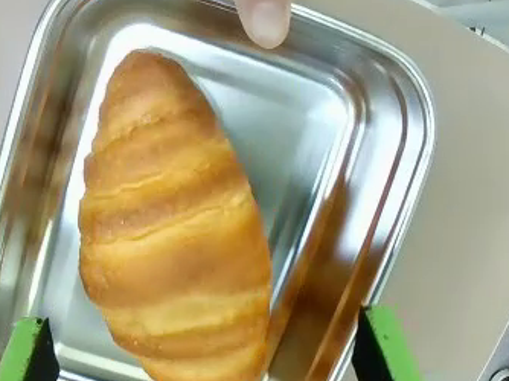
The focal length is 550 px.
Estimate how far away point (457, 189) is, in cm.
22.2
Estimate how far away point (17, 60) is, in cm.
20.6
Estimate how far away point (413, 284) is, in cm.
23.0
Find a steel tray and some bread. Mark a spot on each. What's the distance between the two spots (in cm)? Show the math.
Steel tray: pixel (325, 116), depth ≈ 21.3 cm
Bread: pixel (172, 243), depth ≈ 17.5 cm
Offset across the image ≈ 7.6 cm
Depth offset = 21.3 - 17.5 = 3.8 cm
Straight-line distance = √(offset across the image² + depth offset²) = √(7.6² + 3.8²) = 8.5 cm
